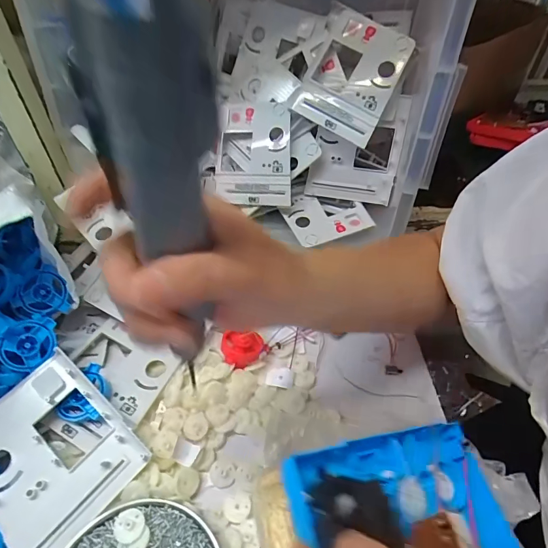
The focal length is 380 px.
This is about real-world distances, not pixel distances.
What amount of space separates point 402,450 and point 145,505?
0.213 meters

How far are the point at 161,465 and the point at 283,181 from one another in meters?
0.374

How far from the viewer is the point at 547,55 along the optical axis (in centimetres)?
129.7

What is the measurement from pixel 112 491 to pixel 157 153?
30.4cm

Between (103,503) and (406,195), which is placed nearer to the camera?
(103,503)

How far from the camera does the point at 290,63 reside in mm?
547

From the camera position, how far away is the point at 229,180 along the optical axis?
560 millimetres

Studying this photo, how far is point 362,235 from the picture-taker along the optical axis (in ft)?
1.723

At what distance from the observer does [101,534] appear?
11.82 inches

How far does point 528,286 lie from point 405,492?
0.169 metres

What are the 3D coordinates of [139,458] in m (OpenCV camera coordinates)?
(-0.118, 0.161, 0.331)

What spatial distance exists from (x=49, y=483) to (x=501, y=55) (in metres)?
0.839

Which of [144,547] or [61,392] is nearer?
[144,547]

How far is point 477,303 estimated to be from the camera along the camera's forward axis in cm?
31.8

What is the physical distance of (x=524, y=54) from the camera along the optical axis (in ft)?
2.192

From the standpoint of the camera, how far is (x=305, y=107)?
1.687ft

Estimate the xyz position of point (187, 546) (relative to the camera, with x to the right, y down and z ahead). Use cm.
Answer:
(-6.8, 21.3, 29.5)

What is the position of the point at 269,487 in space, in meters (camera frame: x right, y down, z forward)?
(-0.004, 0.177, 0.312)

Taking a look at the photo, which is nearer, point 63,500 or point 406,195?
point 63,500

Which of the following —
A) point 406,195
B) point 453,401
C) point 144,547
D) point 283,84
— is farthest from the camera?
point 453,401

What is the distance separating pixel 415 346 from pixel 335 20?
506mm

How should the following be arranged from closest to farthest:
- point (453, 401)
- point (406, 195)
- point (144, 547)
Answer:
point (144, 547)
point (406, 195)
point (453, 401)

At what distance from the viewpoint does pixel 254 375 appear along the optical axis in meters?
0.411
